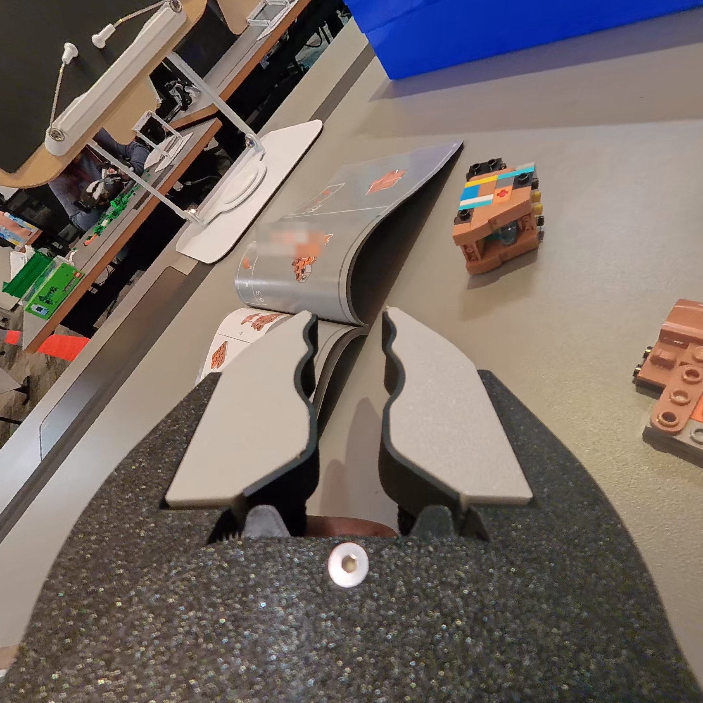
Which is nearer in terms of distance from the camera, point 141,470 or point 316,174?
point 141,470

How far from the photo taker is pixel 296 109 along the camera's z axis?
478 mm

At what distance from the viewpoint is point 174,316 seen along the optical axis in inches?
14.36

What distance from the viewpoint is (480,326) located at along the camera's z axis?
0.548ft

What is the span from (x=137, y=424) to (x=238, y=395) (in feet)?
0.893

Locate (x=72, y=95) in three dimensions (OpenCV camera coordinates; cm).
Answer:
(-28.7, -26.4, 32.9)

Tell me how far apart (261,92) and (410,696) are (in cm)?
210.4

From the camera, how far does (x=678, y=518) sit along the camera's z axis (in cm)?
10.4

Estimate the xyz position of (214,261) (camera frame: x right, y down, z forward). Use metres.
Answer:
(-0.157, -0.105, 0.376)

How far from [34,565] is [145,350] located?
0.198m

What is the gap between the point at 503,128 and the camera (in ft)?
0.731

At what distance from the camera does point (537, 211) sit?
16.1cm

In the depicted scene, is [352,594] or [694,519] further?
[694,519]

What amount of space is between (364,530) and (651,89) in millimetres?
273

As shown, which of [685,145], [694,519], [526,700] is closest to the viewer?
[526,700]

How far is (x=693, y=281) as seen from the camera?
127 mm

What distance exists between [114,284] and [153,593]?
71.93 inches

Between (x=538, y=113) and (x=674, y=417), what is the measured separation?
0.209 meters

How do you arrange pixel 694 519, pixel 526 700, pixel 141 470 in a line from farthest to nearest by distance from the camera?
pixel 694 519, pixel 141 470, pixel 526 700

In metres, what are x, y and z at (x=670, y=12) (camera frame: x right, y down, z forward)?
(0.189, -0.203, 0.189)

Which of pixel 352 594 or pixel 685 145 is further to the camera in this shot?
pixel 685 145

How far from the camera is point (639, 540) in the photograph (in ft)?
0.348

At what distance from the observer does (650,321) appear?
5.10 inches
